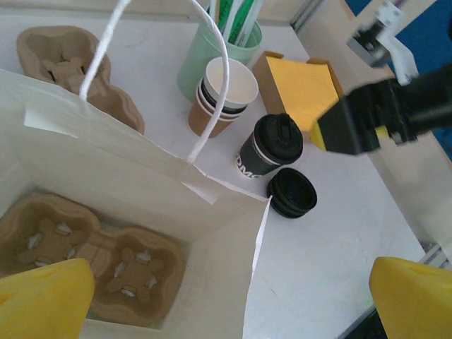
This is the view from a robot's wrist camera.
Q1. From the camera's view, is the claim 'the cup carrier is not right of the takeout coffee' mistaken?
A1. No.

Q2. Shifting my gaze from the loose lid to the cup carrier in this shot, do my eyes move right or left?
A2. Left.

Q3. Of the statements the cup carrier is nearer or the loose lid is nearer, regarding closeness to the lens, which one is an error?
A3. The loose lid is nearer.

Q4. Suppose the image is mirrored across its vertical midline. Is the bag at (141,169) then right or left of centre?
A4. Right.

